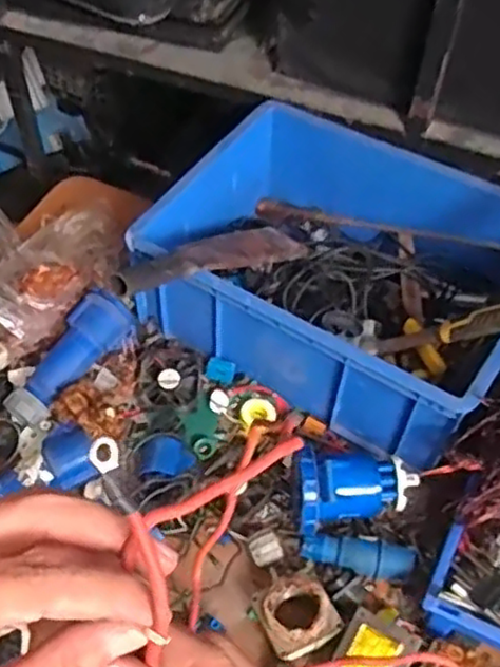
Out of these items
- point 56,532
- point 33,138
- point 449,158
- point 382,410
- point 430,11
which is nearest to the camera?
point 56,532

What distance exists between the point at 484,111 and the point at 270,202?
0.343 metres

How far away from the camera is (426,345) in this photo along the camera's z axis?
3.113 ft

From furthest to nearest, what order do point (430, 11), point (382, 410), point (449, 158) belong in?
point (449, 158) → point (430, 11) → point (382, 410)

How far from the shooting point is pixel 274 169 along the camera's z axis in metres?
1.197

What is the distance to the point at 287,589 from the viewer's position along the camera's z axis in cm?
80.9

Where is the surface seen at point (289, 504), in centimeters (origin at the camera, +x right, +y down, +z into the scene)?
(5.1, 22.1, 91.8)

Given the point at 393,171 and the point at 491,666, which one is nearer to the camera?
the point at 491,666

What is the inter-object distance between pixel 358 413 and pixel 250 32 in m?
0.681

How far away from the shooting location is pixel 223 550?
0.854 meters

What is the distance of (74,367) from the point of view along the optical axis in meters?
0.965

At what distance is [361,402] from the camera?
90.3 cm

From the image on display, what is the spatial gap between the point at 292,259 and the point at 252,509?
0.367 metres

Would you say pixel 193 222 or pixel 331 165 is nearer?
pixel 193 222

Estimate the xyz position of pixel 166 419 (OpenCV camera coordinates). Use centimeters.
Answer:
(-11.4, 11.7, 96.8)

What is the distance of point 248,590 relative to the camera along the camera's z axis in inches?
33.23

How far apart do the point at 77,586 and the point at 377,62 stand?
1.011 m

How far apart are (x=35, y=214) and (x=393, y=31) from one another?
63.3 centimetres

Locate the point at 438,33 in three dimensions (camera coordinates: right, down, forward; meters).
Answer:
(0.233, -0.372, 0.988)

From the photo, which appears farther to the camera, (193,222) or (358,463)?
(193,222)

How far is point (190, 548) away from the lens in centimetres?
87.3

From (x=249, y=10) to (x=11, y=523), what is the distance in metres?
1.190

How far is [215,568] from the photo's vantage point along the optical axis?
84.8 cm
